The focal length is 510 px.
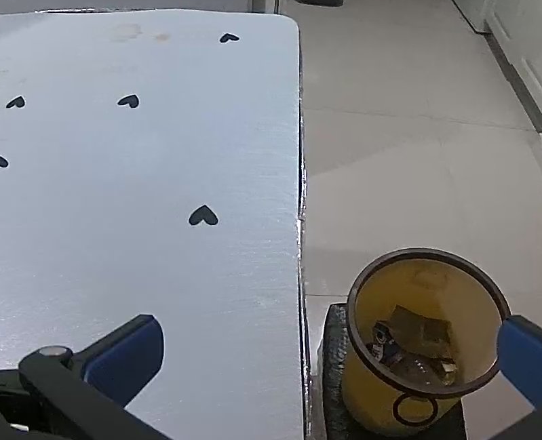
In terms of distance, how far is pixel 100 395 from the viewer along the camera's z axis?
0.266ft

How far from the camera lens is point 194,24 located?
0.738m

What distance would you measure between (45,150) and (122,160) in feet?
0.331

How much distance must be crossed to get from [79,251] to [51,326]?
82mm

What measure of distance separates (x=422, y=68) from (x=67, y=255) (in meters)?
1.998

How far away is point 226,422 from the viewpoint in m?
0.355

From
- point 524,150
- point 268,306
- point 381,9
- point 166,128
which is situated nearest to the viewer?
point 268,306

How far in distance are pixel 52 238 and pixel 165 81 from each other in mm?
273

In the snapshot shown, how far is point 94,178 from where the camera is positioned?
0.515 metres

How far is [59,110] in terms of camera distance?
59.1cm

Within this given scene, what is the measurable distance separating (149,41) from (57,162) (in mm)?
270

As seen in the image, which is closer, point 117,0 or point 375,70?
point 117,0

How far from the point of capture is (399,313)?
85.4 centimetres

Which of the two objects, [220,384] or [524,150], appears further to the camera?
[524,150]

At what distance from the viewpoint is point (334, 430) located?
86.8 centimetres

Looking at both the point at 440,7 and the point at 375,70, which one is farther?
the point at 440,7

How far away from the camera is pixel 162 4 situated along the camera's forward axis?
1.056 m

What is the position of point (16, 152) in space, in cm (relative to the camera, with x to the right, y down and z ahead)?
(-30.0, -7.5, 53.6)

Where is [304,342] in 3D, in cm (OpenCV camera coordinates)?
(2.6, 9.9, 40.3)

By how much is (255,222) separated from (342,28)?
2088mm

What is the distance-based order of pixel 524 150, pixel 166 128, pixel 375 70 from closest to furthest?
pixel 166 128 < pixel 524 150 < pixel 375 70

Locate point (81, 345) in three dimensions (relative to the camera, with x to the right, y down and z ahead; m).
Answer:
(-0.158, 0.103, 0.389)

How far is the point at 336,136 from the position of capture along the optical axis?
69.37 inches
